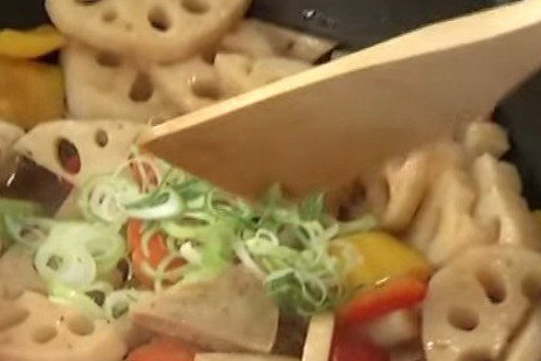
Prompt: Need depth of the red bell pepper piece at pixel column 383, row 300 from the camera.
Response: It's 59.5 cm away.

